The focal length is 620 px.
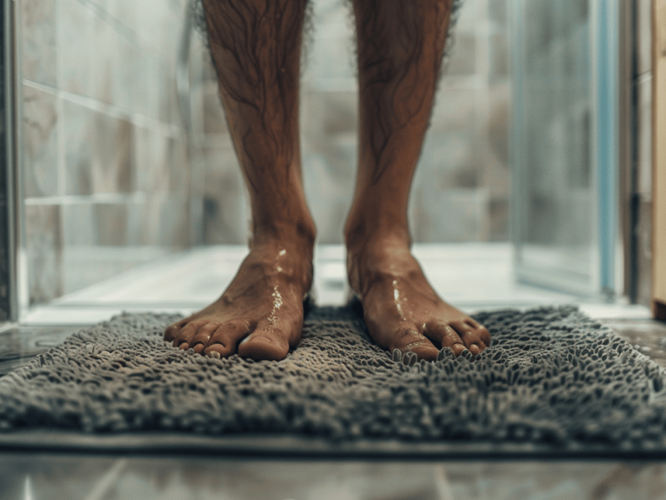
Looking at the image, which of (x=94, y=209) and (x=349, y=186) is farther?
(x=349, y=186)

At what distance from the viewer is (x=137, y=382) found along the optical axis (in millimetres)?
647

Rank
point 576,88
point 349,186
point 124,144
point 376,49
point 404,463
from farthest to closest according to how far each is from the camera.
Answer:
point 349,186 → point 124,144 → point 576,88 → point 376,49 → point 404,463

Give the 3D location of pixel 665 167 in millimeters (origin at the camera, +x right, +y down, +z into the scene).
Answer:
(586, -145, 1091)

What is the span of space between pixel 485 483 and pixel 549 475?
0.17ft

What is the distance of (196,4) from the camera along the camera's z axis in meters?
0.95

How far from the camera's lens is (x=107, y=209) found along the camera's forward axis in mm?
1638

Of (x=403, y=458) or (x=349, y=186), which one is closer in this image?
(x=403, y=458)

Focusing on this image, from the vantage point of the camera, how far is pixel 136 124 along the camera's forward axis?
191 centimetres

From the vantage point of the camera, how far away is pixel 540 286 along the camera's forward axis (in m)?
1.60

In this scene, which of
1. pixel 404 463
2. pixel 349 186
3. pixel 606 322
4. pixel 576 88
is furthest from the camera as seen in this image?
pixel 349 186

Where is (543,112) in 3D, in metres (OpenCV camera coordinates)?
(0.59, -0.39, 1.74)

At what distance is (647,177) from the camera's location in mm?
1186

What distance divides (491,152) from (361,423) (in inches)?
92.9

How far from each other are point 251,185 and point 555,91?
1.06 meters

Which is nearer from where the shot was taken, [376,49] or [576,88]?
[376,49]

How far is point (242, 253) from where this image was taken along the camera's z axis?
2.46m

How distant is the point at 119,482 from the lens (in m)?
0.47

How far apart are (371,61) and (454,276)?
104 centimetres

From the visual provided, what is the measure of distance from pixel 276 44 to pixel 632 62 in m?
0.75

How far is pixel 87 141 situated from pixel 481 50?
6.12 feet

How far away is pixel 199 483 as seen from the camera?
469mm

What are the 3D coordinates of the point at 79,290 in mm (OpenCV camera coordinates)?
(-590, 95, 1434)
